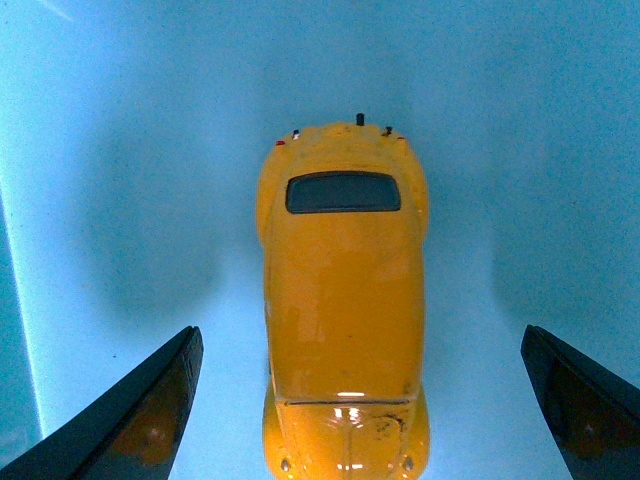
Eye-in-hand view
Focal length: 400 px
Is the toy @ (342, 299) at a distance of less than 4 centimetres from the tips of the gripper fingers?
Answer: Yes
